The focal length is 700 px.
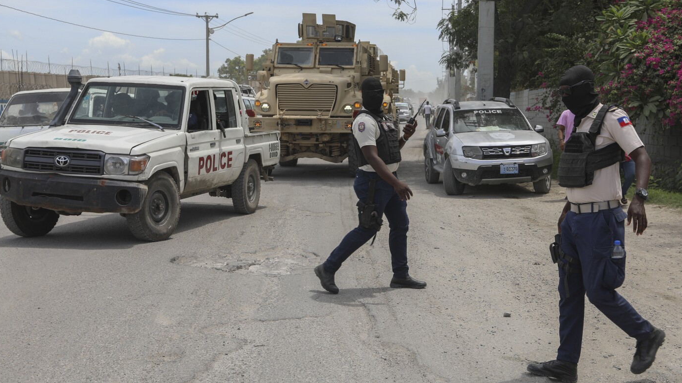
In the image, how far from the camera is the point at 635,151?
12.7ft

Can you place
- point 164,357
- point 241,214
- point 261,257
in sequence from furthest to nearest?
point 241,214
point 261,257
point 164,357

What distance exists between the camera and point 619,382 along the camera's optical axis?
13.5ft

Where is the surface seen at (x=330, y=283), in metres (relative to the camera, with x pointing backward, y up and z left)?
(-6.03, -0.80, 0.09)

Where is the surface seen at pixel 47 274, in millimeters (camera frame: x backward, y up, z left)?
(-6615, -787, 2775)

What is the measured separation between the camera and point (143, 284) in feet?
20.6

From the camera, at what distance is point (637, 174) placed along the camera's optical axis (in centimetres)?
389

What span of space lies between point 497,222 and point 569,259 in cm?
600

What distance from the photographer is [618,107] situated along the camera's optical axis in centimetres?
407

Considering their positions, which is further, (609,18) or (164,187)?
(609,18)

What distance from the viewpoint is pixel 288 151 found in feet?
52.7

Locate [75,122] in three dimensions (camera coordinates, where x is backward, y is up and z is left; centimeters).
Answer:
(-876, 86, 333)

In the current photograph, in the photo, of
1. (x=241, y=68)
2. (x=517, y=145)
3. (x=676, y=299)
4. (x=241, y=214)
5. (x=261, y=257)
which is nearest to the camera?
(x=676, y=299)

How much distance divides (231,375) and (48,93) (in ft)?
33.4

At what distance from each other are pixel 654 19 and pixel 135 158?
10109mm

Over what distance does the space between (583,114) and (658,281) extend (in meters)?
3.16

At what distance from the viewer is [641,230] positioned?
380 centimetres

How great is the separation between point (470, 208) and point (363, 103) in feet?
19.0

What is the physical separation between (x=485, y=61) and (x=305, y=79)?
5.53m

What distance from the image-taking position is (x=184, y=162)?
8.69 metres

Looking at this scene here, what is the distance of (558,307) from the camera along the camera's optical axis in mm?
5746

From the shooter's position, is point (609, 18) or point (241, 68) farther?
point (241, 68)

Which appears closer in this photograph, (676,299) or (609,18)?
(676,299)
